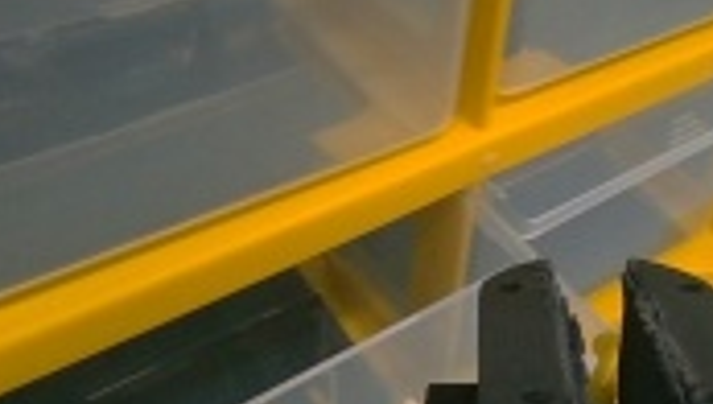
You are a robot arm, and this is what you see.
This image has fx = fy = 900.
**Question:** Estimate how far the point at <574, 150> lies from the point at <6, 344> in the physical scene.
A. 5.5 cm
B. 11.8 cm
**Answer:** B.

**Question:** Measure the point at <331, 55> to the point at <443, 171>, straight line.
A. 6.6 cm
B. 3.7 cm
**Answer:** B.

**Question:** Please report the distance between the lens and the point at <125, 364>.
A. 25.8 cm
B. 3.1 cm
C. 12.8 cm
D. 6.3 cm
**Answer:** A.

**Question:** closest to cam between the point at <6, 344> and the point at <443, 171>?
A. the point at <6, 344>
B. the point at <443, 171>
**Answer:** A.

**Question:** Which one is deeper in the image, the point at <574, 150> or the point at <331, 68>?
A. the point at <331, 68>
B. the point at <574, 150>
**Answer:** B.

**Question:** I'm checking: the point at <331, 55> further than 30 cm from the camera?
A. No
B. Yes
**Answer:** A.

**Question:** Please determine how far apart the point at <331, 68> and the point at <323, 6> are. Give it in centimetres.
**Answer:** 1.2 cm

